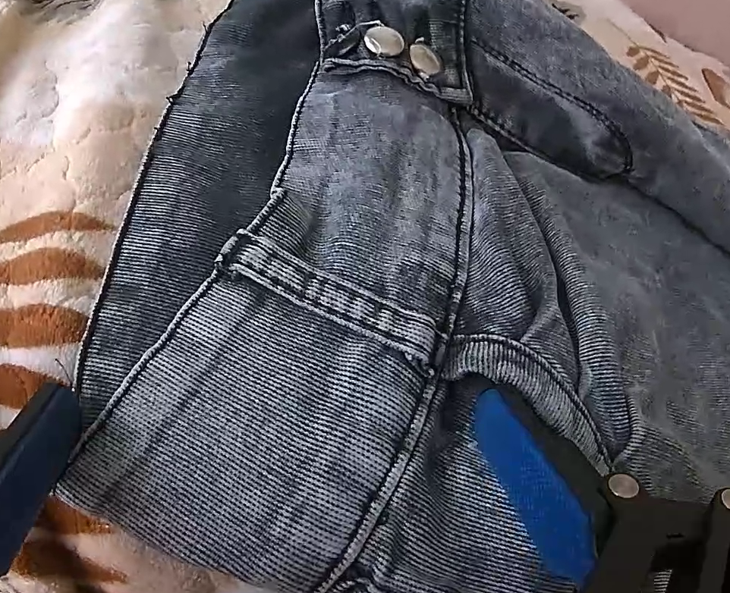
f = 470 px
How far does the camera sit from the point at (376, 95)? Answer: 16.4 centimeters
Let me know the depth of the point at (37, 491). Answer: 7.3 centimeters
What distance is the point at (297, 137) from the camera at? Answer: 15.6 centimeters
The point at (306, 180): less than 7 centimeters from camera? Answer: no
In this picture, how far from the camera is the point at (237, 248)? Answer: 12.9 centimeters
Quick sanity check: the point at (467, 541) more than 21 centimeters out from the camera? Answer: no
